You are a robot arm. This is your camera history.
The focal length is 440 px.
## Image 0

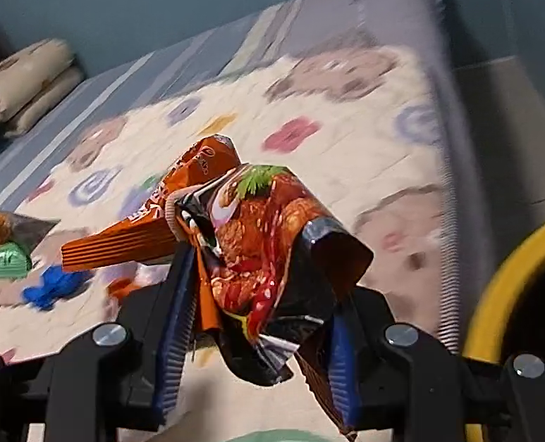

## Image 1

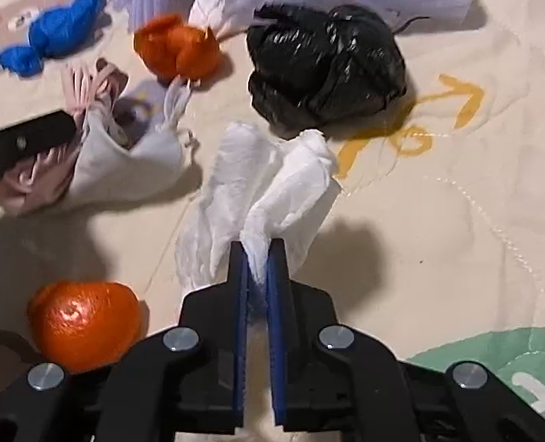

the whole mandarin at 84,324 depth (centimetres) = 16.4
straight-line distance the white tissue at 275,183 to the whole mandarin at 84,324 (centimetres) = 10.1
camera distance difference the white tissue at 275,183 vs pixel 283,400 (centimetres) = 5.5
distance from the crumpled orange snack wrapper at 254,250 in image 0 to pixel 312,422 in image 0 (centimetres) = 22.4
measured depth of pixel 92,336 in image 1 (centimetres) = 16.3
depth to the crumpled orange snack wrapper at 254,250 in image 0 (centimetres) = 10.4
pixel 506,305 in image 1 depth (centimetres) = 14.0
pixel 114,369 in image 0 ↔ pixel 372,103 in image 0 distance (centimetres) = 56.4
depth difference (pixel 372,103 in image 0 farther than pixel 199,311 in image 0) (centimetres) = 46.9
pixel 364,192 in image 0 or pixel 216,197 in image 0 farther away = pixel 364,192 in image 0
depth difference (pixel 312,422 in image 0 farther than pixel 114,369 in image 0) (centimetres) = 20.1
